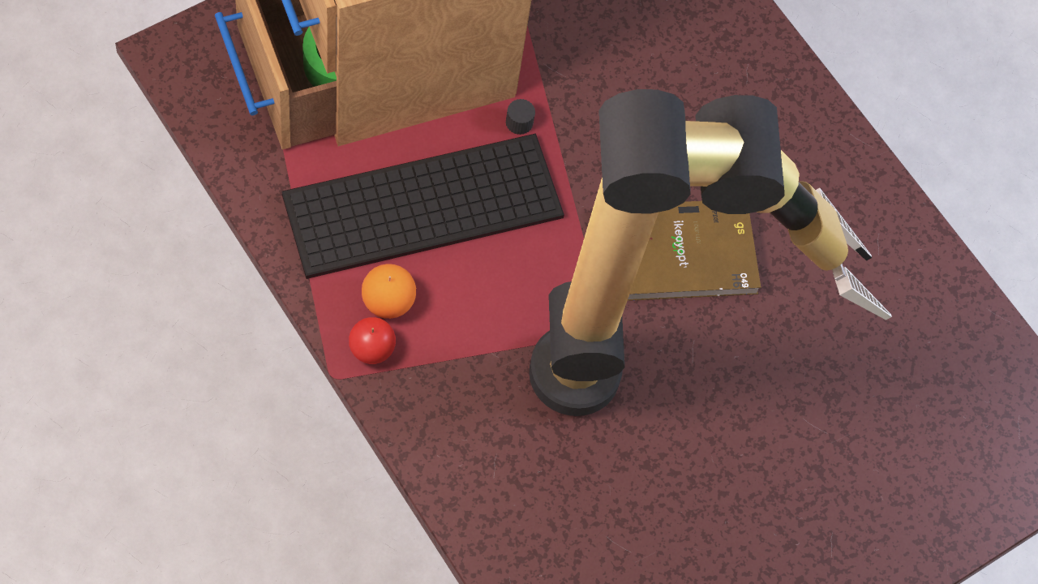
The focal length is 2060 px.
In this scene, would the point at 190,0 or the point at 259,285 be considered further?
the point at 190,0

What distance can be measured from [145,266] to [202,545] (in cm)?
52.8

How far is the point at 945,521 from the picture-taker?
2.656 meters

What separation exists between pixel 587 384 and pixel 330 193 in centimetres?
43.9

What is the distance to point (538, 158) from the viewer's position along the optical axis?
281.1 centimetres

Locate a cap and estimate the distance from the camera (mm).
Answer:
(520, 116), 2820 mm

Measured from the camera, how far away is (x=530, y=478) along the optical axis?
2634 millimetres

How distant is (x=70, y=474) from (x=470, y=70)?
3.812 feet

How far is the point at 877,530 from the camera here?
8.670 ft

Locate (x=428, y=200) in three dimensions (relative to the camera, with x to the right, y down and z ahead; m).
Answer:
(-0.122, -0.123, 2.773)

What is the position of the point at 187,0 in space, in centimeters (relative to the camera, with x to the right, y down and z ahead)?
(-62.4, -54.9, 388.5)

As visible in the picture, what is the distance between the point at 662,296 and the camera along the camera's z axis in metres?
2.753

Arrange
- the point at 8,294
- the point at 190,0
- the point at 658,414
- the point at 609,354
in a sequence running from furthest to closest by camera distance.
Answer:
the point at 190,0 > the point at 8,294 > the point at 658,414 > the point at 609,354

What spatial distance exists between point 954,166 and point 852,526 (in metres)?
1.395

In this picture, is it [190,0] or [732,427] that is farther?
[190,0]

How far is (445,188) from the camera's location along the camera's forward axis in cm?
278.0

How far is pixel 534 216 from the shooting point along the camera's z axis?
109.33 inches

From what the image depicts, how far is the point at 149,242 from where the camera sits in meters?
3.666

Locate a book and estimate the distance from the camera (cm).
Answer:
(697, 255), 276.5 cm
